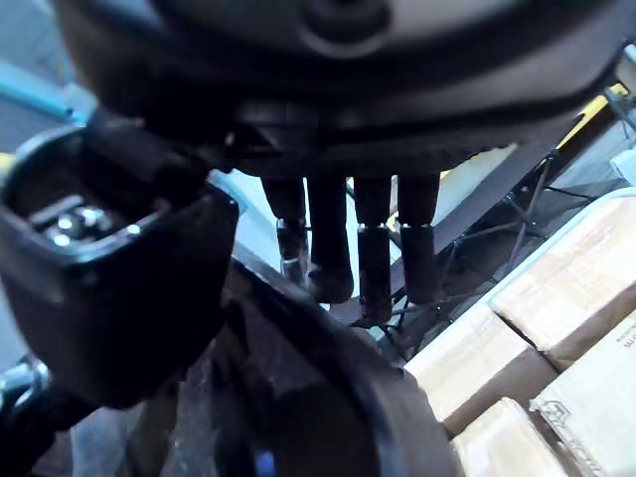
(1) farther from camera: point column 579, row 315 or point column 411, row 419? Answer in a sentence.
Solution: Between point column 579, row 315 and point column 411, row 419, the greater distance from the camera belongs to point column 579, row 315.
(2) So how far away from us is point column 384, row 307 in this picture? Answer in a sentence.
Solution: Point column 384, row 307 has a depth from the camera of 13.6 centimeters.
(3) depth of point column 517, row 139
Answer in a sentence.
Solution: The distance between the lens and point column 517, row 139 is 6.1 centimeters.
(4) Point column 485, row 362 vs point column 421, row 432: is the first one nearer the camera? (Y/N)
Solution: N.
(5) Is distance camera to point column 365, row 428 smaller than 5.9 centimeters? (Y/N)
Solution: N.
